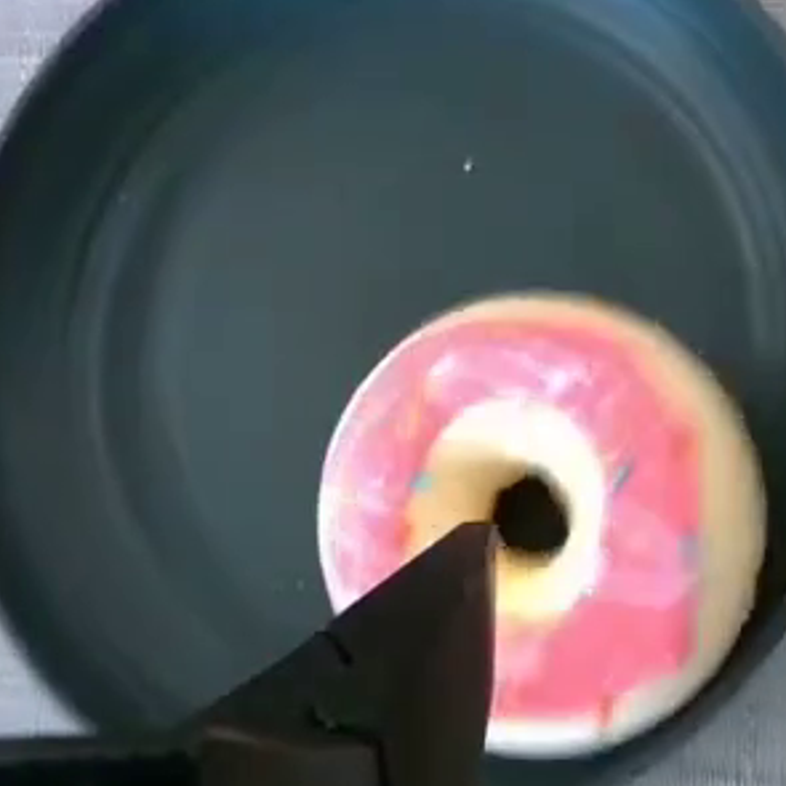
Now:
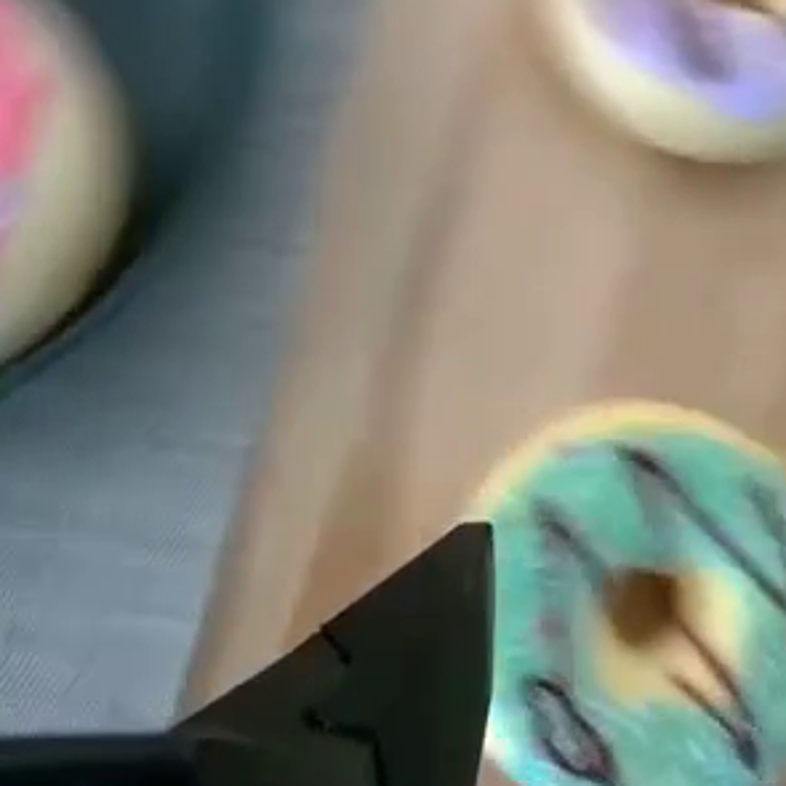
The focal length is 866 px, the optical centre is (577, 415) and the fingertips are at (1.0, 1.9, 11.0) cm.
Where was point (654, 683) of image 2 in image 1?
out of view
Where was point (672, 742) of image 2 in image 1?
out of view
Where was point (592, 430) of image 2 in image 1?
out of view
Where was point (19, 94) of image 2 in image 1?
[673, 447]
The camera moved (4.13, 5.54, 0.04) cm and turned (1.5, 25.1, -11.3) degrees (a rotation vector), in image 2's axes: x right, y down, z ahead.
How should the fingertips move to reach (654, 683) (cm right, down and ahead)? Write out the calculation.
In image 1: out of view, so can't triangulate
Estimated depth ~ 16.0 cm
Right of the camera = (x - centre x) * depth / focal length = (654 - 577) * 16.0 / 866 = 1.4 cm
Down from the camera = (y - centre y) * depth / focal length = (683 - 415) * 16.0 / 866 = 5.0 cm
Offset = (right, down, depth) - fingertips = (1.4, 5.0, 16.0) - (1.0, 1.9, 11.0) = (0.4, 3.1, 5.0) cm
Is that point where the fingertips would close? no
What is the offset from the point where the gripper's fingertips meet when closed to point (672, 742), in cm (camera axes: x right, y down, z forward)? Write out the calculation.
In image 1: out of view, so can't triangulate
Estimated depth ~ 15.9 cm
Right of the camera = (x - centre x) * depth / focal length = (672 - 577) * 15.9 / 866 = 1.7 cm
Down from the camera = (y - centre y) * depth / focal length = (742 - 415) * 15.9 / 866 = 6.0 cm
Offset = (right, down, depth) - fingertips = (1.7, 6.0, 15.9) - (1.0, 1.9, 11.0) = (0.7, 4.1, 4.9) cm
Is that point where the fingertips would close? no
